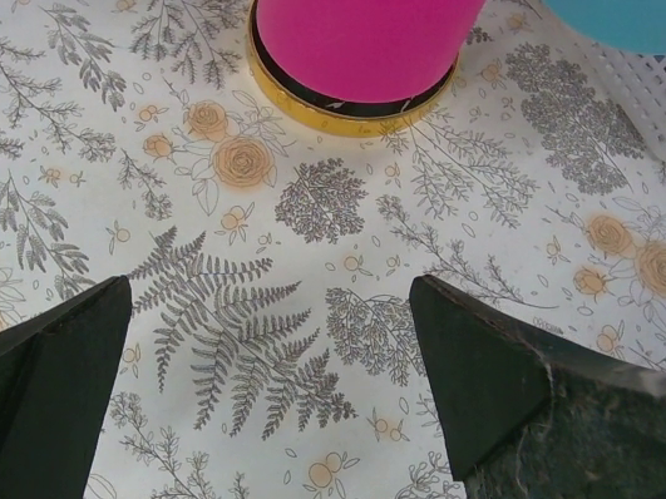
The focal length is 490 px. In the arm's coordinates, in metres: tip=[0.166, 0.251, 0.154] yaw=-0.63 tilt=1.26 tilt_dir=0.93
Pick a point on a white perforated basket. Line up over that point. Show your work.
White perforated basket: pixel (636, 79)
Going straight down, the gripper lands at: (261, 350)
Offset right in the picture: about 0.256 m
Offset up in the picture: about 0.180 m
Picture right, in the arm's axes = (cos(yaw), sin(yaw)) = (cos(-0.63), sin(-0.63)) = (0.808, -0.589)
Picture up, in the arm's axes = (-sin(yaw), cos(yaw)) = (0.589, 0.808)
Move = offset right * picture right + offset up * picture up = 0.256 * (0.808, -0.589) + 0.180 * (0.589, 0.808) = (0.313, -0.005) m
New position = tip + move = (0.166, 0.251) + (0.313, -0.005) = (0.479, 0.246) m
Distance to move = sqrt(0.313^2 + (-0.005)^2) = 0.313 m
Lined up to begin with (within 0.02 m)? 0.313 >= 0.02, so no
